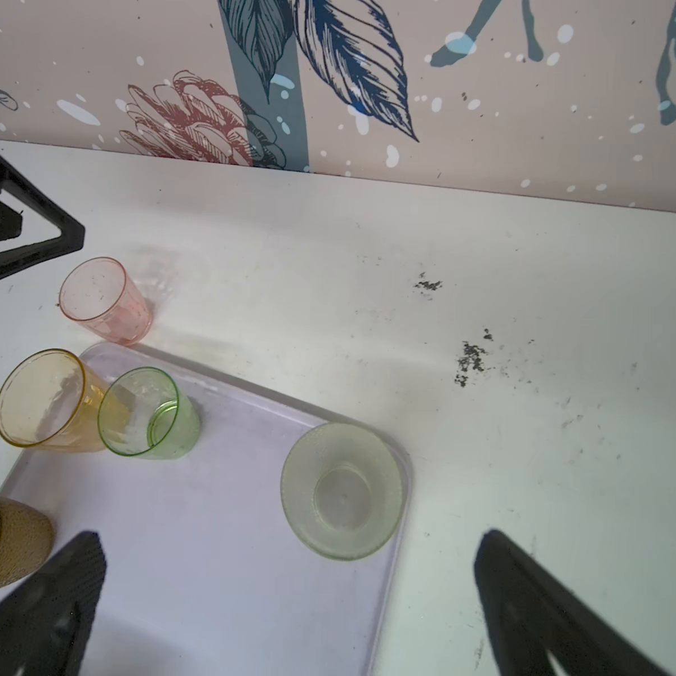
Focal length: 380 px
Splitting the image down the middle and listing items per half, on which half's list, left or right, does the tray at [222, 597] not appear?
right
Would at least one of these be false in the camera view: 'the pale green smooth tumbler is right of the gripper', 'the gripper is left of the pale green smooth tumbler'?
yes
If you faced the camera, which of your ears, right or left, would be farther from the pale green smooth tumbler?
left
